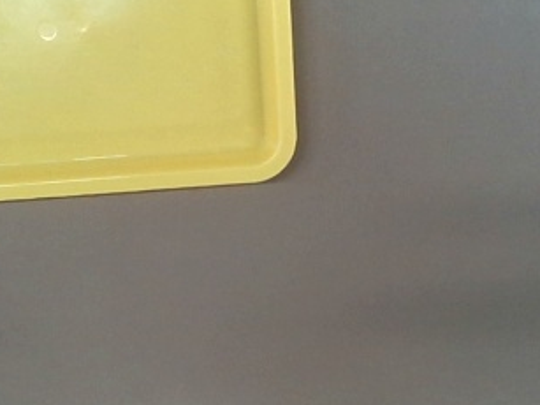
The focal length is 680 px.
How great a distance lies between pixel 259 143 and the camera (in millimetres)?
581

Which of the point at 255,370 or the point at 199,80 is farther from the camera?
the point at 255,370

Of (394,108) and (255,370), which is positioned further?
(255,370)

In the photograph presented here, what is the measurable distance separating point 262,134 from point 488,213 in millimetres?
210

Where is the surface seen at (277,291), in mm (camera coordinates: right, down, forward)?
(6, 81, 613)

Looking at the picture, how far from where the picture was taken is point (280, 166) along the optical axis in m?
0.56

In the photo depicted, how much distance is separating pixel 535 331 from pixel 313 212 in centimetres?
23.9

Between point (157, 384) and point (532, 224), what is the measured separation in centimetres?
37.1

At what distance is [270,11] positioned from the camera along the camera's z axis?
54.3cm

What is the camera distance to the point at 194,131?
578mm

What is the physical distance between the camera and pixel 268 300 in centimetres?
61.5

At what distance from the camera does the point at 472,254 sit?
612 mm

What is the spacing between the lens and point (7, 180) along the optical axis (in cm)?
56.8

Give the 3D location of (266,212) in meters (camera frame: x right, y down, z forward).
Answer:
(-0.004, 0.009, 0.596)

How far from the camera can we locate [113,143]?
578 millimetres

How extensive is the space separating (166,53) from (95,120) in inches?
3.21

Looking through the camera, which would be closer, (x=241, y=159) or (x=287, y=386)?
(x=241, y=159)

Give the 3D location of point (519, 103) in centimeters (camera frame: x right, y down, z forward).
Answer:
(21.0, -8.3, 58.3)

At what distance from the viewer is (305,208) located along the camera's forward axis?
1.958 feet

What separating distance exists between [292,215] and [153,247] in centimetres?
12.6

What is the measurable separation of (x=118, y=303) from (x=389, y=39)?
328mm
